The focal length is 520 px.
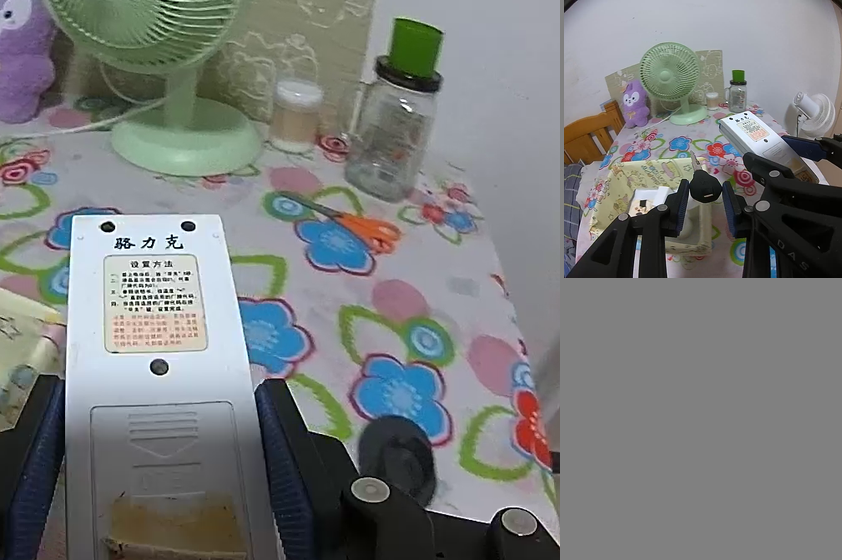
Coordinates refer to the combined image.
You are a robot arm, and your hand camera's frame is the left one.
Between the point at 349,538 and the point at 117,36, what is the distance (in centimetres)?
43.9

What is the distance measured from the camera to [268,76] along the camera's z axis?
2.056ft

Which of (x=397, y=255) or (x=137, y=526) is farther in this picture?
(x=397, y=255)

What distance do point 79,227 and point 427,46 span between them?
0.43 meters

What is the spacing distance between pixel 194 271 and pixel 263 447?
0.05 meters

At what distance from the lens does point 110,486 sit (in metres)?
0.10

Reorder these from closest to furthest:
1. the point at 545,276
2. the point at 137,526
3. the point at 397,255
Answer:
the point at 137,526, the point at 397,255, the point at 545,276

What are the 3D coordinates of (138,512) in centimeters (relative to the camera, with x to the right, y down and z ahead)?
(-2.7, 4.9, 9.6)

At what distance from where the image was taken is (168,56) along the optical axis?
0.42 metres

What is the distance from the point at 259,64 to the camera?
616 mm

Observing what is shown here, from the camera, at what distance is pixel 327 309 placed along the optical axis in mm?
409

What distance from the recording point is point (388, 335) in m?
0.40

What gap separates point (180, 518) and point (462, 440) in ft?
0.95

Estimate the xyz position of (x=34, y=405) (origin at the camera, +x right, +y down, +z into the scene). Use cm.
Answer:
(-5.1, 2.8, 9.9)

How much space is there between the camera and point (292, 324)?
0.39 m

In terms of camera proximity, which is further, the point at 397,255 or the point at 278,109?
the point at 278,109

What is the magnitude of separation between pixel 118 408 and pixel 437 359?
32.9 centimetres

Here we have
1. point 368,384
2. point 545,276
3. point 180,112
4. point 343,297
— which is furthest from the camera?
point 545,276

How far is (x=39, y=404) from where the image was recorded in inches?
3.93

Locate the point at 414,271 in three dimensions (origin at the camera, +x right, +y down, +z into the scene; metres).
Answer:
(0.127, -0.008, 0.472)

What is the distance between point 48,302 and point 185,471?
29.6 centimetres

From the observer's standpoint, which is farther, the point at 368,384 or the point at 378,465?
the point at 368,384

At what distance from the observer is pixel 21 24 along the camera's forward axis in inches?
19.78
